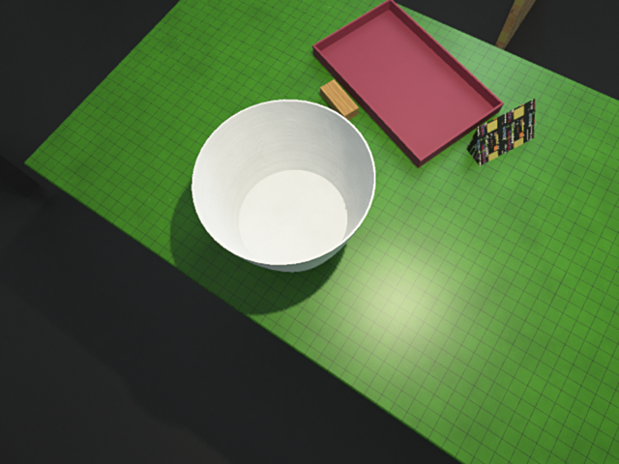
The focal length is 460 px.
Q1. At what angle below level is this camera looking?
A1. 69 deg

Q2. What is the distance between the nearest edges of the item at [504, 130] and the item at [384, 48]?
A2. 20 millimeters

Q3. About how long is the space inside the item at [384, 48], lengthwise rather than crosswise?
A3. 297 millimeters

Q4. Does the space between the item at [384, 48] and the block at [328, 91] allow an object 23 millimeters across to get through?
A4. No

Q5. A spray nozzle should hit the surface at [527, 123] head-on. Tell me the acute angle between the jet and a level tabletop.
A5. 30 deg

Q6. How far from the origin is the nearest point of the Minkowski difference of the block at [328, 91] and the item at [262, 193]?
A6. 105 millimeters

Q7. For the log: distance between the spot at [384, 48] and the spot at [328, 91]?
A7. 152 millimeters

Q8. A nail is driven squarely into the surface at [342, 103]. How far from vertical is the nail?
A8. 1 deg

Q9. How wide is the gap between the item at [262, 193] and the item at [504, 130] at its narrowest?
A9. 208 millimeters

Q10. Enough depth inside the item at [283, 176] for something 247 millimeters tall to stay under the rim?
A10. No

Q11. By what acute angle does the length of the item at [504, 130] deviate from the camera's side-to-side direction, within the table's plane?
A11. 28 deg

